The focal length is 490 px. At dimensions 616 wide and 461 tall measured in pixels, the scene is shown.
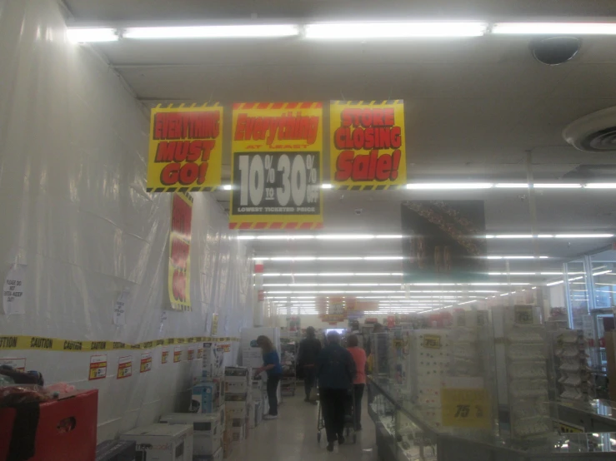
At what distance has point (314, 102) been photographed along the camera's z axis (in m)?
4.50

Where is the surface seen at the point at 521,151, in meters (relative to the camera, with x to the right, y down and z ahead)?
(2.95, -1.09, 6.81)

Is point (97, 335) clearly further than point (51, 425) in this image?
Yes

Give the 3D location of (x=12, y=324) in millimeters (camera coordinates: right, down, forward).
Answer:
(-1724, 553, 2875)

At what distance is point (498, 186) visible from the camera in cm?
796

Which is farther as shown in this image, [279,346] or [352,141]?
[279,346]

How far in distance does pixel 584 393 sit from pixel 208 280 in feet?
20.1

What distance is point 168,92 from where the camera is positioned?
16.8ft

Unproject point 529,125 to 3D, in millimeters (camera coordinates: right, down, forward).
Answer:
(2689, -1279, 5969)

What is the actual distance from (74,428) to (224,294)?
741 centimetres

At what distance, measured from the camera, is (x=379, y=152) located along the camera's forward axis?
435 centimetres

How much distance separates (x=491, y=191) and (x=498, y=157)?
154 centimetres

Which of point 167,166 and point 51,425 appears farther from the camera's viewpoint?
point 167,166

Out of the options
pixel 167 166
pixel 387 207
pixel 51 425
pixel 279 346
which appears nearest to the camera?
pixel 51 425

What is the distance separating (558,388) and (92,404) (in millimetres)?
7921

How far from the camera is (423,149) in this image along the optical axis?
672 centimetres

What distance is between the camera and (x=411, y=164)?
725 cm

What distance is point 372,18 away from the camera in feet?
12.3

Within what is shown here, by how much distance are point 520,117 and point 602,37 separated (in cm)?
160

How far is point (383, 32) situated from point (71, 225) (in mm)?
2764

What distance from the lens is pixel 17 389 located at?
188cm

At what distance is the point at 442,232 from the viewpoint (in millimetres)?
7367

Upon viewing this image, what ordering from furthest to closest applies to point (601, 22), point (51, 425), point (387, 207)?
point (387, 207) > point (601, 22) > point (51, 425)
